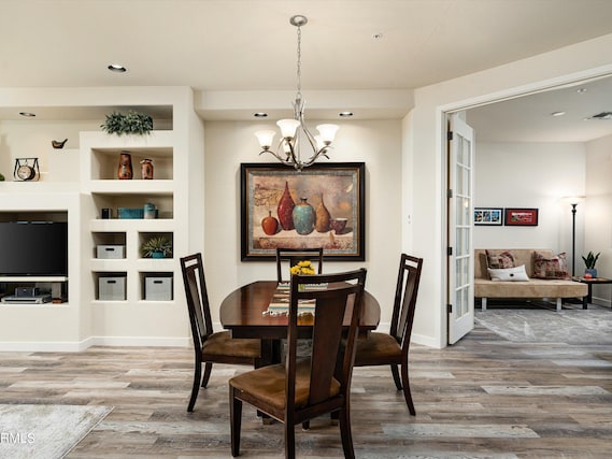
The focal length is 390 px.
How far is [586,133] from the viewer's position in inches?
234

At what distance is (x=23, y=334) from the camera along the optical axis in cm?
377

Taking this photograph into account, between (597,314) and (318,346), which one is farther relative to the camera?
(597,314)

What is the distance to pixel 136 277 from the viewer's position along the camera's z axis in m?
3.95

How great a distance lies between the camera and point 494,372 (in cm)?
325

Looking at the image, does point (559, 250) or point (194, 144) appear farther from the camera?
point (559, 250)

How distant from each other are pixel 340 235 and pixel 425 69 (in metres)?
1.89

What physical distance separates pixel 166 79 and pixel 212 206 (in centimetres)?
141

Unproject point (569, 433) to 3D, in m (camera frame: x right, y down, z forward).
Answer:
(1.53, 1.19, 2.30)

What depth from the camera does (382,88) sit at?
4.02 m

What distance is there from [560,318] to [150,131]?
5558 mm

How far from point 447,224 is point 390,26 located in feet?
6.51

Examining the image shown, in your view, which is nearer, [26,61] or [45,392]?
[45,392]

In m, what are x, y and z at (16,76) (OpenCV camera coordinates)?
(-2.71, -1.43, 3.65)

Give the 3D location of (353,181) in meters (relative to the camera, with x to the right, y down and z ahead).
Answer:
(0.53, -0.54, 4.42)

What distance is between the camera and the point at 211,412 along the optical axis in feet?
8.34

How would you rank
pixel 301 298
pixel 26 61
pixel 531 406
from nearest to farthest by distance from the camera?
1. pixel 301 298
2. pixel 531 406
3. pixel 26 61

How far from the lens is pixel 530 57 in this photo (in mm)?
3281

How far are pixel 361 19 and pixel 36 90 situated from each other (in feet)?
11.1

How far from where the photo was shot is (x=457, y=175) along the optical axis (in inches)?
161

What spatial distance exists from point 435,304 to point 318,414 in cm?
244

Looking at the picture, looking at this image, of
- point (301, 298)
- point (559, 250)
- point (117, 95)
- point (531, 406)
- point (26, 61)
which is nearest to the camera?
point (301, 298)

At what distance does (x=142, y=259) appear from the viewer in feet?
13.0
